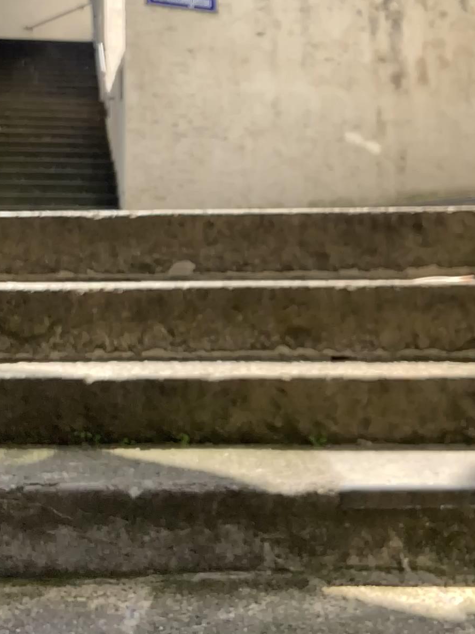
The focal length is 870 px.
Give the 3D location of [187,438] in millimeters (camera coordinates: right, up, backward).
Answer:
(-104, -249, -1802)

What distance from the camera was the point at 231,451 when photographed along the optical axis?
174cm

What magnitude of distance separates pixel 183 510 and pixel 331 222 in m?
1.03

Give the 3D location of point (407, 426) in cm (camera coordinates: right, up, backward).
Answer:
(34, -22, -179)

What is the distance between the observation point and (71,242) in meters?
2.30

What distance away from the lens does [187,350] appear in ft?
6.70

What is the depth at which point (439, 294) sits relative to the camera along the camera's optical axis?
2.05 meters

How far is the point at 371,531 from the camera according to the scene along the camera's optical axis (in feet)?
5.00

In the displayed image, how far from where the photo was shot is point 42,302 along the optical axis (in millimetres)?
2059

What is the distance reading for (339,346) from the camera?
2.06 meters

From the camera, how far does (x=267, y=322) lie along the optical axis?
206 cm

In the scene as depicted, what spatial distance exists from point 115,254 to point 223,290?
392mm

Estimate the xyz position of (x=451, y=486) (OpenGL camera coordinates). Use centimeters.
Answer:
(37, -29, -152)

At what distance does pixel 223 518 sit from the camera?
152 centimetres
